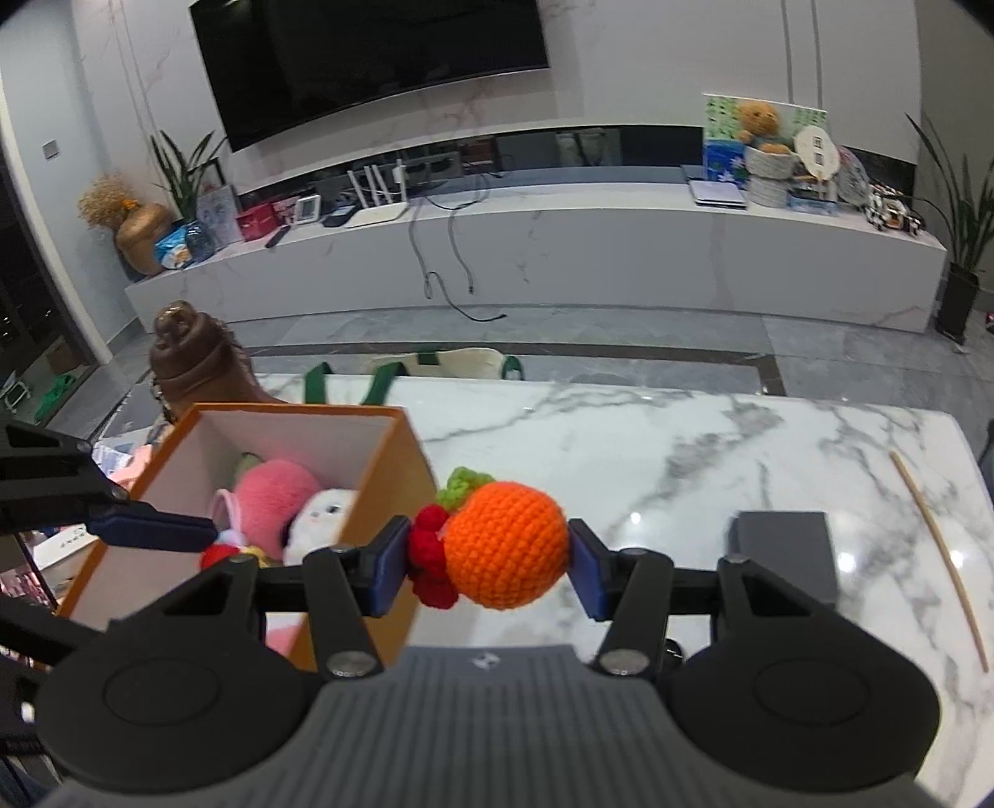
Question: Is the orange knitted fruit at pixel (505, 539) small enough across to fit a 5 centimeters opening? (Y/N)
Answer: Y

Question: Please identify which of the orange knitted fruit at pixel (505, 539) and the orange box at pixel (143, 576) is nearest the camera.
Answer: orange knitted fruit

